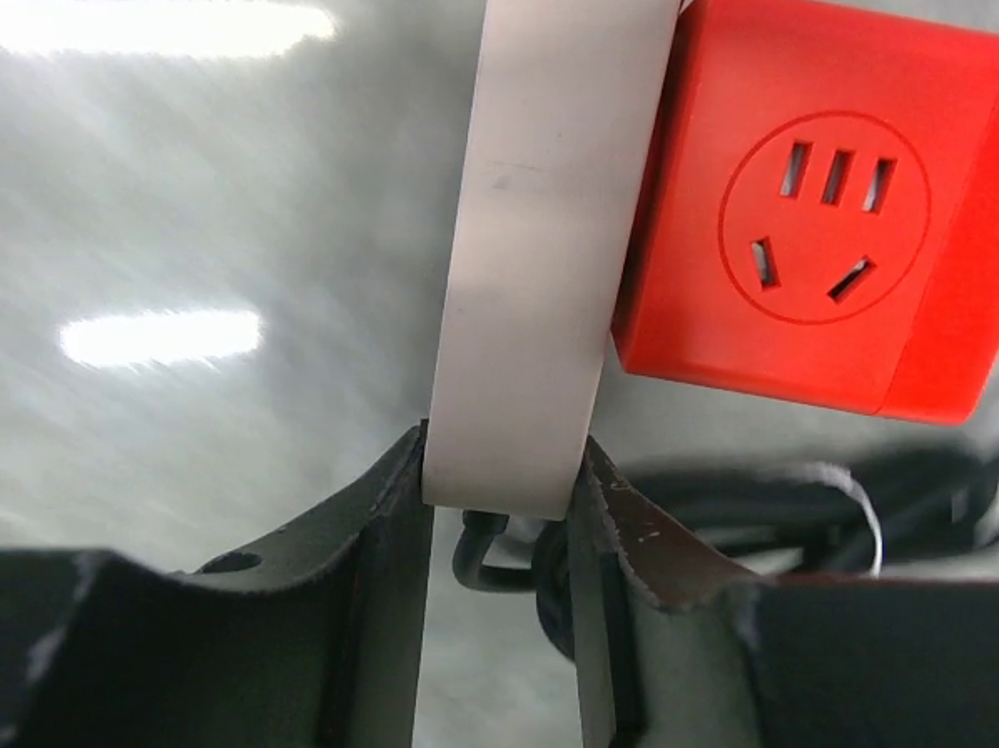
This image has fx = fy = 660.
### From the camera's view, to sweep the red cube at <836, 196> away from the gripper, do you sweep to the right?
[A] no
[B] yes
[B] yes

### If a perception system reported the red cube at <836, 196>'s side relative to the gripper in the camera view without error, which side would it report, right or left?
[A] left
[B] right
[B] right

